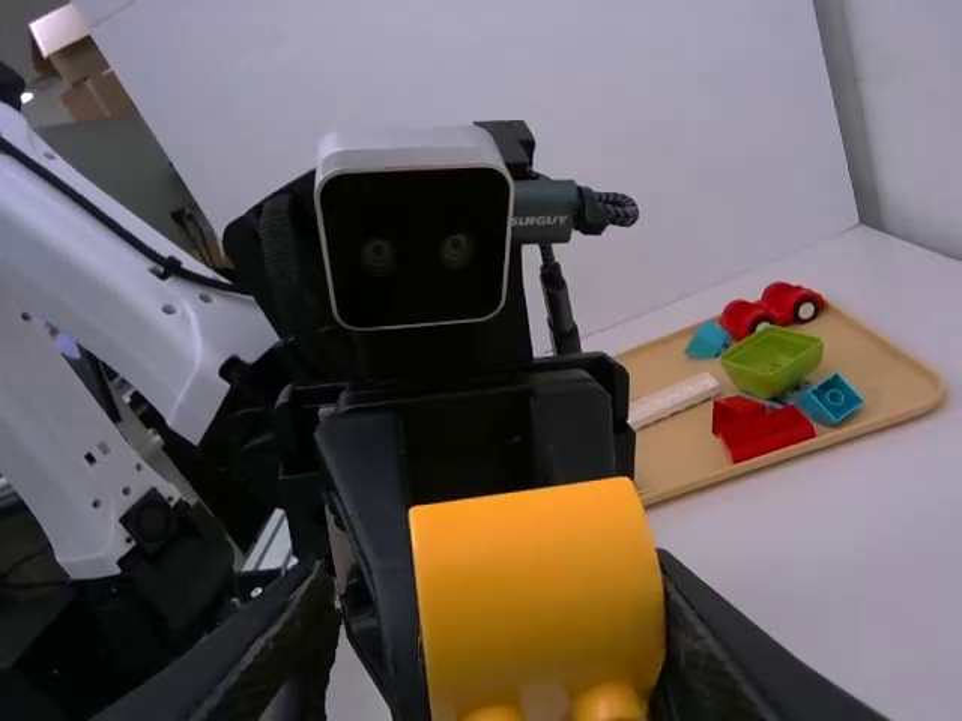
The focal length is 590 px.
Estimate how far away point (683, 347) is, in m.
0.686
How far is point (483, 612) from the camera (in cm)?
7.1
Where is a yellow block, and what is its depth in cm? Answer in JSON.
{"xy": [538, 582], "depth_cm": 7.1}
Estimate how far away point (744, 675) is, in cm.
5.9
